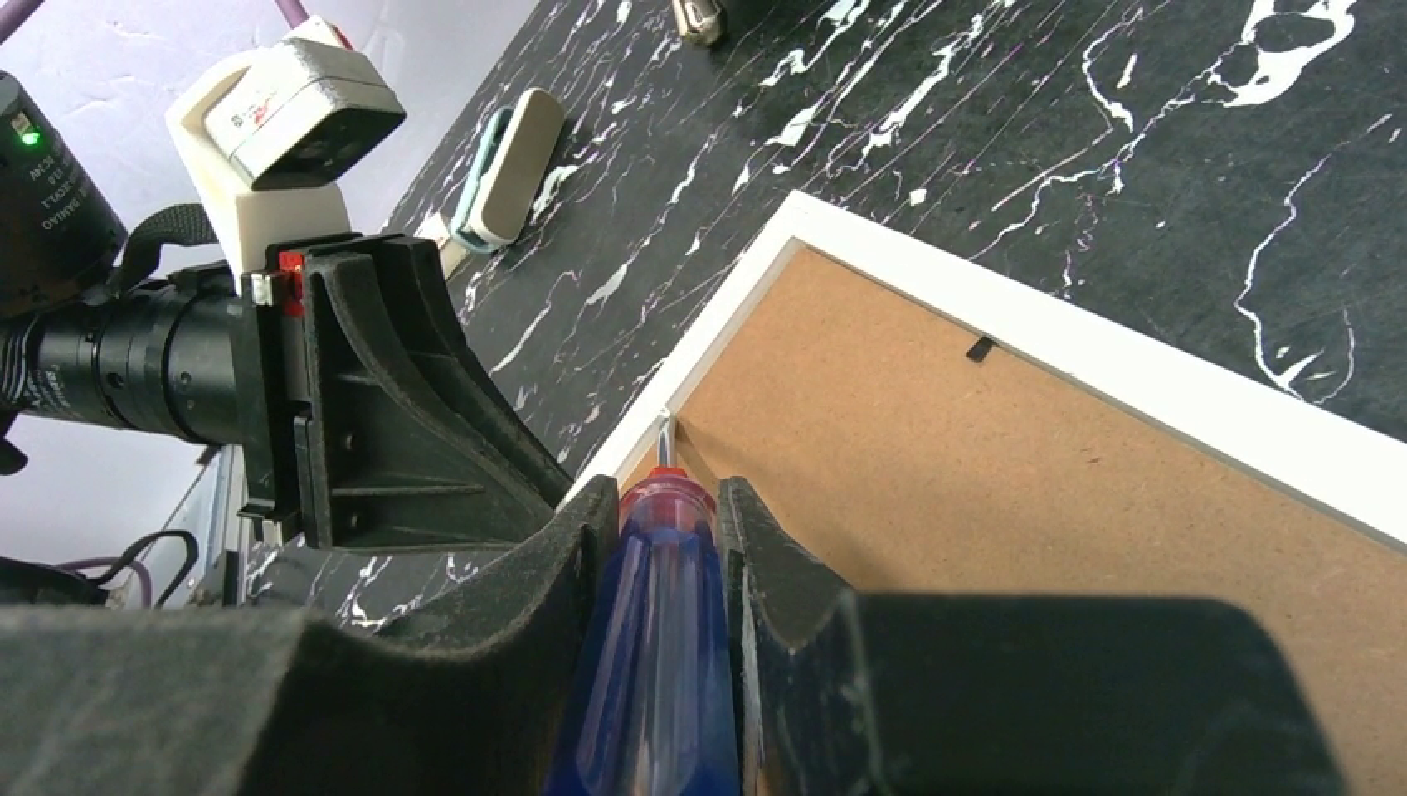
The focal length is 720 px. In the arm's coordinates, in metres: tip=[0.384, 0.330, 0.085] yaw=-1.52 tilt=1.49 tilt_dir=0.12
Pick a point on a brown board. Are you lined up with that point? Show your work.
Brown board: pixel (944, 468)
Going straight down, the gripper lands at: (667, 490)
Error right in the image ≈ 0.038 m
Error up in the image ≈ 0.017 m
Image right, in the arm's axes = (cos(yaw), sin(yaw)) = (cos(-1.52), sin(-1.52)) = (0.051, -0.999)
Image up, in the arm's axes = (-sin(yaw), cos(yaw)) = (0.999, 0.051)
Move = error right × image right + error up × image up = 0.038 × (0.051, -0.999) + 0.017 × (0.999, 0.051) = (0.019, -0.037) m
New position = tip + move = (0.384, 0.330) + (0.019, -0.037) = (0.403, 0.293) m
Length of the move = √(0.019² + (-0.037)²) = 0.042 m
Lined up (within 0.02 m)? 0.042 ≥ 0.02, so no
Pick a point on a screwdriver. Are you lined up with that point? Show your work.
Screwdriver: pixel (637, 700)
Going straight down, the gripper lands at: (667, 490)
Error right in the image ≈ 0.018 m (measured in the arm's xy plane; from this camera angle, the point appears left of the landing spot)
Error up in the image ≈ -0.047 m
Image right, in the arm's axes = (cos(yaw), sin(yaw)) = (cos(-1.52), sin(-1.52)) = (0.051, -0.999)
Image up, in the arm's axes = (-sin(yaw), cos(yaw)) = (0.999, 0.051)
Move = error right × image right + error up × image up = 0.018 × (0.051, -0.999) + (-0.047) × (0.999, 0.051) = (-0.046, -0.020) m
New position = tip + move = (0.384, 0.330) + (-0.046, -0.020) = (0.338, 0.310) m
Length of the move = √((-0.046)² + (-0.020)²) = 0.050 m
Lined up (within 0.02 m)? 0.050 ≥ 0.02, so no
